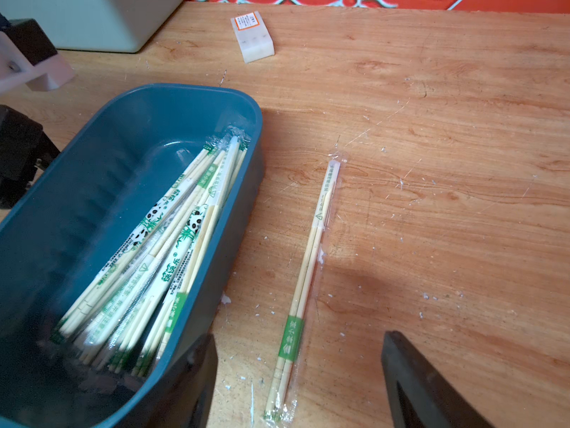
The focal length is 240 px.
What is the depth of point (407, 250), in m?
0.207
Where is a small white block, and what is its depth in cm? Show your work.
Position in the image: (250, 30)
Endpoints: (238, 41), (267, 31)
Size in pixels = √((267 − 238)² + (41 − 31)²) = 31 px
Real size ≈ 4.6 cm
Distance from the camera = focal length × real size / size in pixels = 240 × 4.6 / 31 = 35.6 cm
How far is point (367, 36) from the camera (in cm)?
36.9
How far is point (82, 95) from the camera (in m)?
0.356
